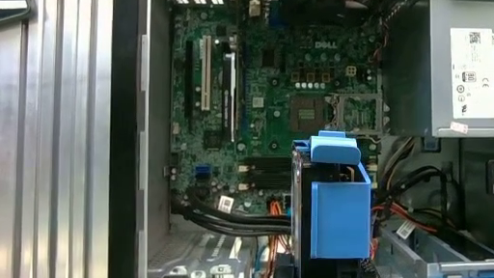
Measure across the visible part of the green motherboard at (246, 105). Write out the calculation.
Physical size ≈ 24.4 cm
Endpoints: (172, 104), (383, 108)
Apparent size = √((383 - 172)² + (108 - 104)²) = 211 px
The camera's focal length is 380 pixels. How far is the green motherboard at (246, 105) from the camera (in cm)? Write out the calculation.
Distance = focal length × physical size / apparent size = 380 × 24.4 / 211 = 43.9 cm
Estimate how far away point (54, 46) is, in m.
0.45
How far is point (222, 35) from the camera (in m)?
0.45
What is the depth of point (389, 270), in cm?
40.3
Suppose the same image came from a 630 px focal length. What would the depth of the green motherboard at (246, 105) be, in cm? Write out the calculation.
Distance = focal length × physical size / apparent size = 630 × 24.4 / 211 = 72.9 cm
